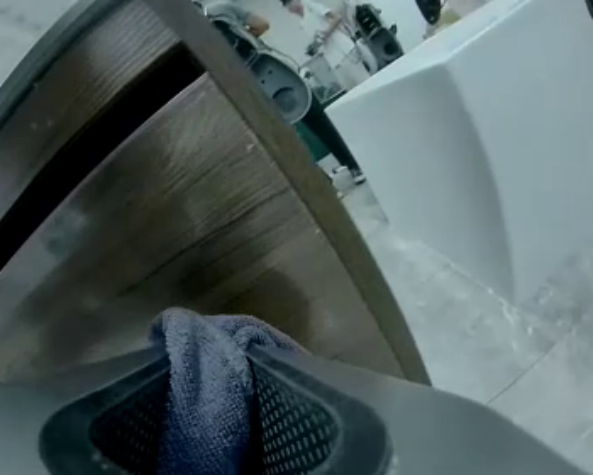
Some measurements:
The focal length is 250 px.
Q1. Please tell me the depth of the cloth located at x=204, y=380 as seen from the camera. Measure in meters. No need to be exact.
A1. 0.09 m

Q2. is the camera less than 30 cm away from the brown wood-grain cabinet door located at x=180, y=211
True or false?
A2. true

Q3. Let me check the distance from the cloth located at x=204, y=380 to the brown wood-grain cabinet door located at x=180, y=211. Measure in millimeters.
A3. 91 mm

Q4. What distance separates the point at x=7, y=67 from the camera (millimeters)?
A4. 1164 mm

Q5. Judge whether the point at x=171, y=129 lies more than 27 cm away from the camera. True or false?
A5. false

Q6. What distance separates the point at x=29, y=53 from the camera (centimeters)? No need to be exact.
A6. 8 cm

